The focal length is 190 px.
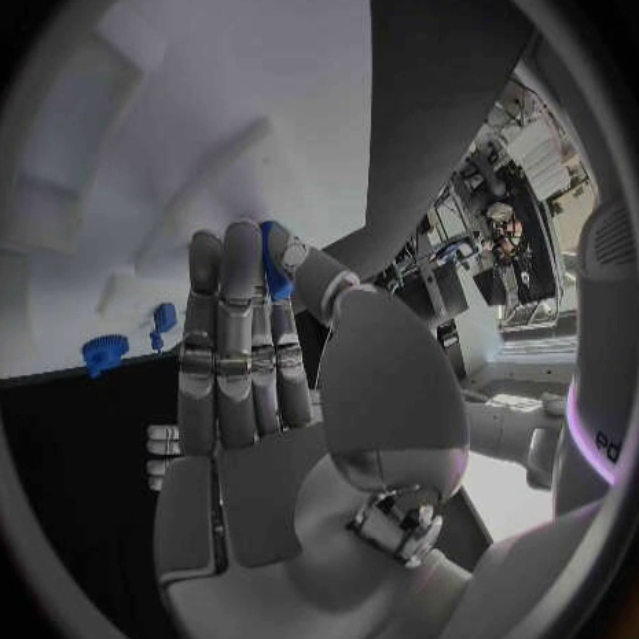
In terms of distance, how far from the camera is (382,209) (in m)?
0.19

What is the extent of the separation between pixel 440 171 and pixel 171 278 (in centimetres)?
26.7

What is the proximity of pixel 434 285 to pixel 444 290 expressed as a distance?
0.09m

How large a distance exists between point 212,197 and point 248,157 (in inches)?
0.98

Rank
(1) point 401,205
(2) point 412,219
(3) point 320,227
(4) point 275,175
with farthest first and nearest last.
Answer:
(2) point 412,219
(1) point 401,205
(3) point 320,227
(4) point 275,175

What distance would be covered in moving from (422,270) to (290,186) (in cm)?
123.5

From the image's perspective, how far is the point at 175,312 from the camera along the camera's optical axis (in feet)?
0.45

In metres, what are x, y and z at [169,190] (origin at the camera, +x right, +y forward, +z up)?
(-0.067, 0.058, 0.047)

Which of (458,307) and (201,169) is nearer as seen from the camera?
(201,169)

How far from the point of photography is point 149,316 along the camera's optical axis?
134 millimetres

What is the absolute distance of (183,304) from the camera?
6.03 inches

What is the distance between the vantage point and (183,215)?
0.07 meters

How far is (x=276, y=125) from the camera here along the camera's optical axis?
0.06 metres

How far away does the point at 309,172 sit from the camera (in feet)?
0.32

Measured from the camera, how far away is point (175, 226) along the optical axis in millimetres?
76

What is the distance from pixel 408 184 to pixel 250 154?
16.4cm

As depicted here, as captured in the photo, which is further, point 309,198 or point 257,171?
point 309,198

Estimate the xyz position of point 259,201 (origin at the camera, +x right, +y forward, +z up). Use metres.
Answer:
(-0.036, 0.098, 0.057)

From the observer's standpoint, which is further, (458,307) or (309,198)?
(458,307)

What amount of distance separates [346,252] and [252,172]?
0.710ft

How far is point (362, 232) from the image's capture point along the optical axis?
23.3 centimetres

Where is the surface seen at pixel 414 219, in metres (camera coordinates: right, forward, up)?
(0.154, 0.260, 0.129)

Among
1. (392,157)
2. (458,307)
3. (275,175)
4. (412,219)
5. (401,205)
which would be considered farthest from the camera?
(458,307)
